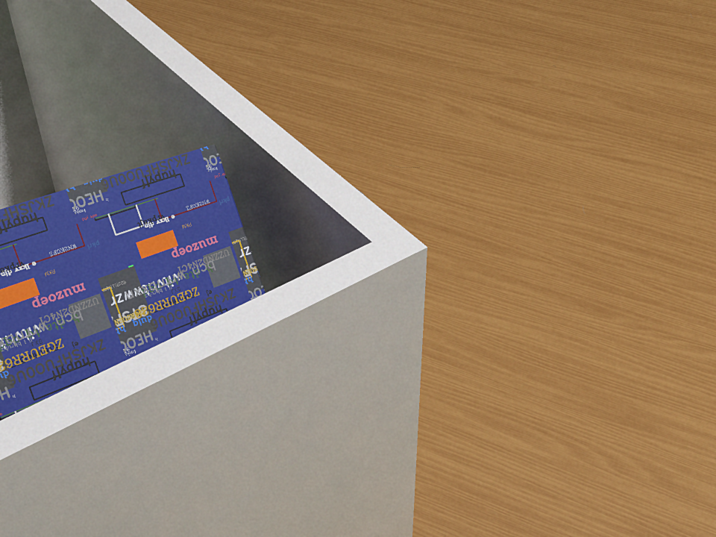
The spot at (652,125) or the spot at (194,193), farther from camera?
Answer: The spot at (652,125)
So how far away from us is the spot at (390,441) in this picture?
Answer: ~16.1 inches
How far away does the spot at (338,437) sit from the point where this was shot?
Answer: ~15.1 inches
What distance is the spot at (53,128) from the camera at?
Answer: ~25.6 inches
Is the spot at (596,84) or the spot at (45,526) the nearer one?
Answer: The spot at (45,526)
